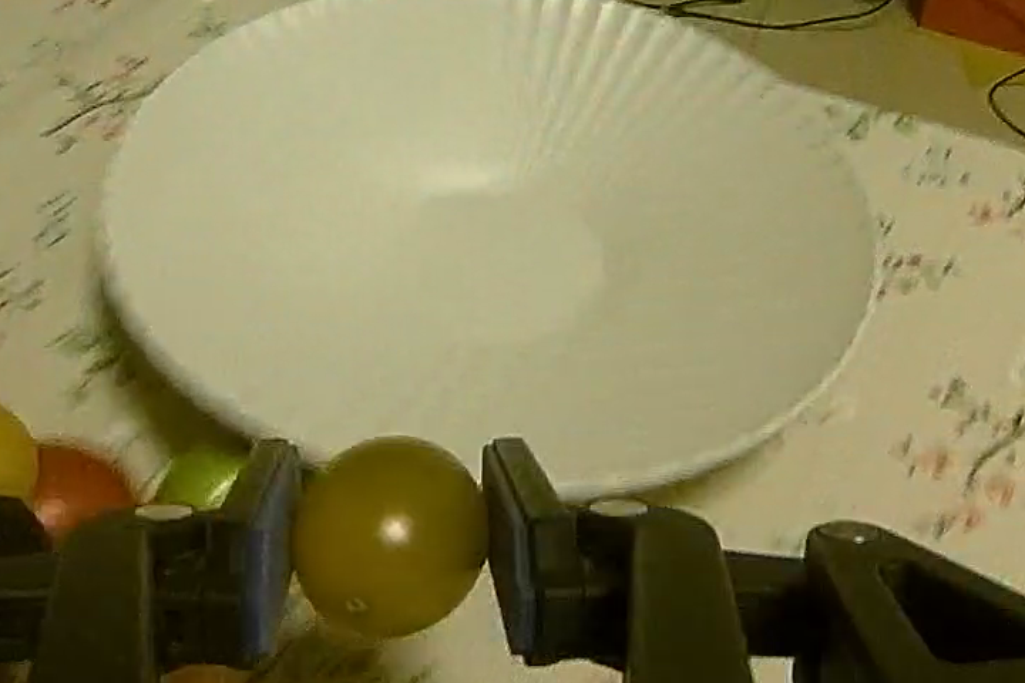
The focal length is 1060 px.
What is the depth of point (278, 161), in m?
0.320
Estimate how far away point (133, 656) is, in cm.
7.2
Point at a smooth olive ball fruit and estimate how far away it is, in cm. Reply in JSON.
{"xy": [389, 538], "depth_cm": 13.6}
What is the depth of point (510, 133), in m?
0.342
